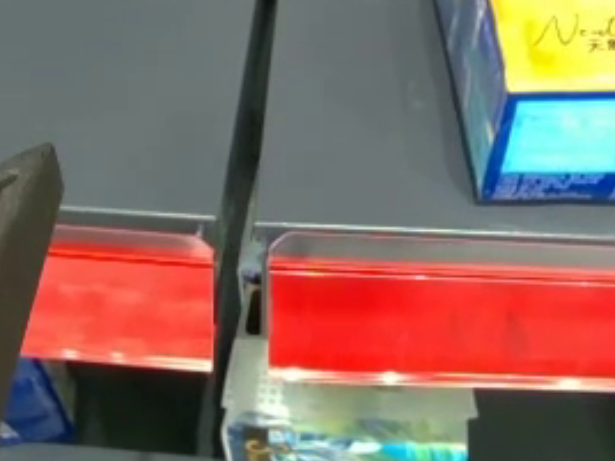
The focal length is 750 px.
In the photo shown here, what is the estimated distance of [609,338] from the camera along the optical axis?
0.227 m

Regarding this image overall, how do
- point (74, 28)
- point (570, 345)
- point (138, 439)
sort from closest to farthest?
point (570, 345), point (74, 28), point (138, 439)

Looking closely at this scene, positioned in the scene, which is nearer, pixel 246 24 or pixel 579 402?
pixel 246 24

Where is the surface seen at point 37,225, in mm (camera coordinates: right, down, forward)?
(-41, -1, 113)

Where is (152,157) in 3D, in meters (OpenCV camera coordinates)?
(-0.050, -0.024, 0.238)

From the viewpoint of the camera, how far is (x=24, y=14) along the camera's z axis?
0.281 meters

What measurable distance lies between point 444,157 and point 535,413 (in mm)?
458

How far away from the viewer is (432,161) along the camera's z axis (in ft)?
0.794

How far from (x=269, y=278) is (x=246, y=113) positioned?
70 mm

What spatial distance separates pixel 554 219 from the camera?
0.736 ft

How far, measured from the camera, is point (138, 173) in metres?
0.233

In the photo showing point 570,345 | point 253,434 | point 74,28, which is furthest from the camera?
point 253,434

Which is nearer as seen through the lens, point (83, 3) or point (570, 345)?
point (570, 345)

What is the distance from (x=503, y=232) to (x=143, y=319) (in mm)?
111

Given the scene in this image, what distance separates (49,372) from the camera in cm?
56.3

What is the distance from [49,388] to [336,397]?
26.3 cm

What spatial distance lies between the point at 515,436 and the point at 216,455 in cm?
24.6

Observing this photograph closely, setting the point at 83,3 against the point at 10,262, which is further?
the point at 83,3

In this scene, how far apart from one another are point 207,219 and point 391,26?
11.5cm

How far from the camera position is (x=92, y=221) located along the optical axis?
22.1 cm

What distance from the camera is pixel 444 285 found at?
221 millimetres

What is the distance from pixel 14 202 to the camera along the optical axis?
4.11 inches

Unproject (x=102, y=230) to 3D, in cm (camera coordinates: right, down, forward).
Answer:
(-6.1, 0.0, 22.0)
